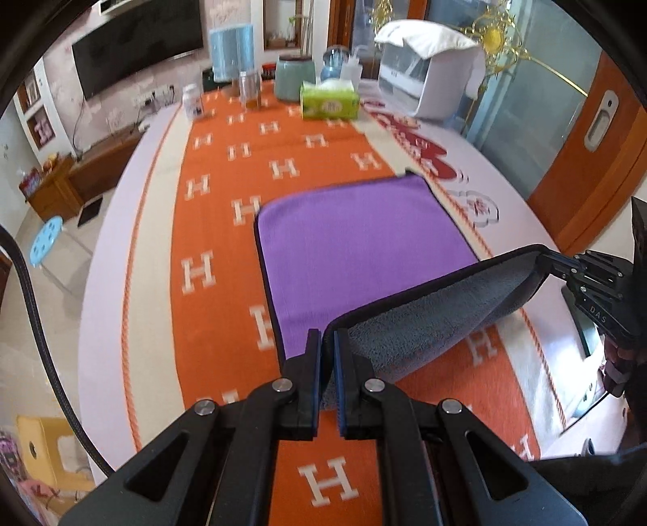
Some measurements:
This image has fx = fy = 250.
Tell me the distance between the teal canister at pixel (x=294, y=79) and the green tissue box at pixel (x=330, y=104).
Just about 0.148 m.
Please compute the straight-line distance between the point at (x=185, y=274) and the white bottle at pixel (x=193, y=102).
Looks like 0.502 m.
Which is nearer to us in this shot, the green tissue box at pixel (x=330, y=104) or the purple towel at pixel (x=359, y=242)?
Going with the purple towel.
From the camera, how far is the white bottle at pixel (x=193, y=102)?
I'd estimate 0.462 m.
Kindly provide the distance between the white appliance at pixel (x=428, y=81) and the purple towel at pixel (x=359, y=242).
Somewhere around 0.514 m.
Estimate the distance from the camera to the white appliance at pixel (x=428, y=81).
It's about 0.443 m away.
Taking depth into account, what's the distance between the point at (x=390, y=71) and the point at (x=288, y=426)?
The distance is about 0.823 m.
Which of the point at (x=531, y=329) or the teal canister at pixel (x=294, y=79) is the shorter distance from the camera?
The point at (x=531, y=329) is the nearer one.
